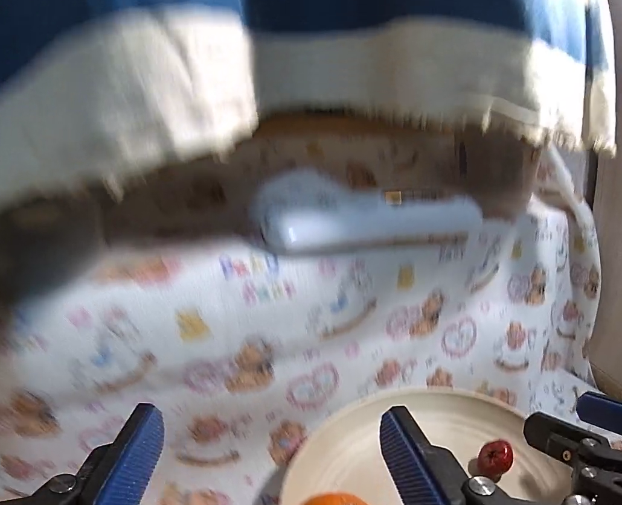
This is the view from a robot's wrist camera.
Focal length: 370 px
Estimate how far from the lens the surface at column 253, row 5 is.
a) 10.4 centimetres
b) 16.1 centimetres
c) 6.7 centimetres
b
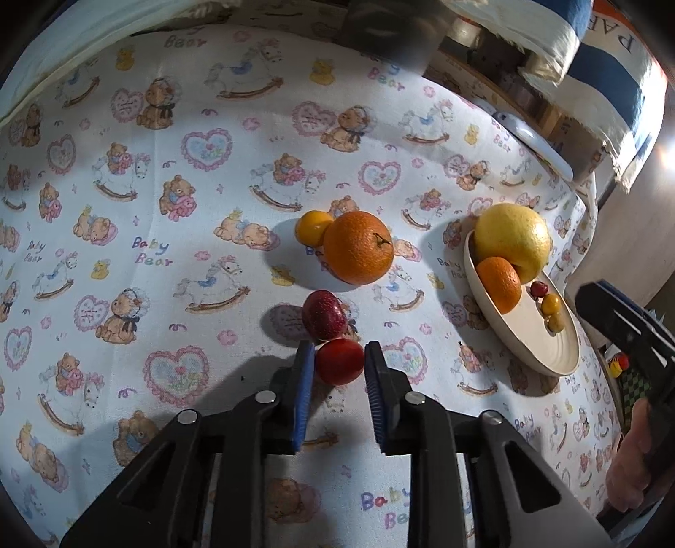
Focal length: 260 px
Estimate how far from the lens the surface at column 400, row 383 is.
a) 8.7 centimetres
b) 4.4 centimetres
a
